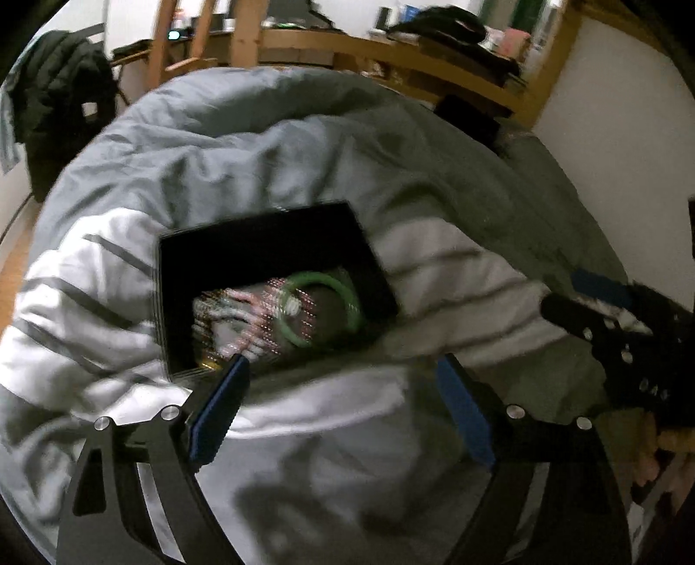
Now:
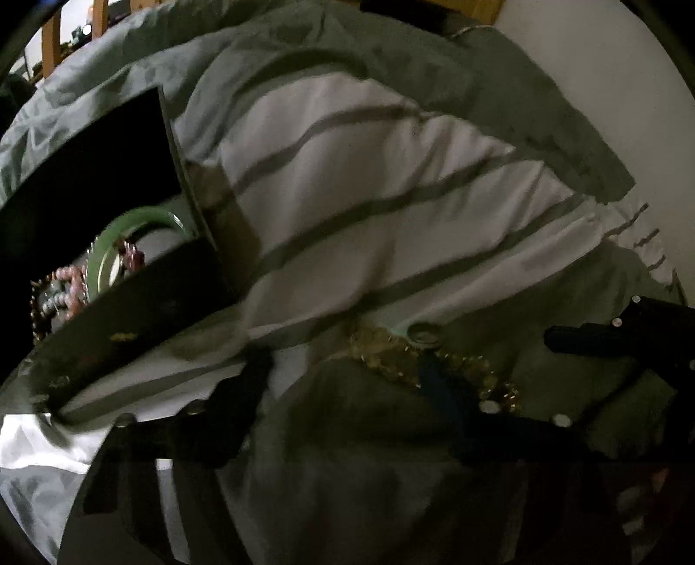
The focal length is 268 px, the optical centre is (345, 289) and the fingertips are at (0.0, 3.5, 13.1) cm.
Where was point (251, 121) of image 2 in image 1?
[392, 240]
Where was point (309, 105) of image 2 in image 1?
[425, 241]
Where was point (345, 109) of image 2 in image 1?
[447, 252]
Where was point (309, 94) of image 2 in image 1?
[425, 233]
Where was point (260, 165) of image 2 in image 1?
[399, 272]
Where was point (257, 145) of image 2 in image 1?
[397, 258]
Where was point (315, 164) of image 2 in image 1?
[429, 281]
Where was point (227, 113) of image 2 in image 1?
[372, 221]
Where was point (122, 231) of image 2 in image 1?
[302, 284]
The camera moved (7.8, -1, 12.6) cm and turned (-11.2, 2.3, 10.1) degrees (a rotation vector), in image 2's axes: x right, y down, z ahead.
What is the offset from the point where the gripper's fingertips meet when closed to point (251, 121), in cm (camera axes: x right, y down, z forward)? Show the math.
Same point in image 1: (392, 240)
Lens distortion: too large to triangulate
Depth by eye ≈ 12.6 cm
Right of the camera ≈ -5.4 cm
Down from the camera ≈ -9.7 cm
From the fingertips = (right, down, depth) - fingertips = (-5.4, -9.7, 12.6) - (0.0, 3.5, 13.1) = (-5.4, -13.2, -0.5) cm
Between the fingers? no
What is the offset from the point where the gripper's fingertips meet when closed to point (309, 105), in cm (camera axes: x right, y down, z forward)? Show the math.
Same point in image 1: (425, 241)
Lens distortion: too large to triangulate
Depth by eye ≈ 11.8 cm
Right of the camera ≈ -1.9 cm
Down from the camera ≈ -9.8 cm
From the fingertips = (right, down, depth) - fingertips = (-1.9, -9.8, 11.8) - (0.0, 3.5, 13.1) = (-1.9, -13.3, -1.3) cm
Between the fingers? no
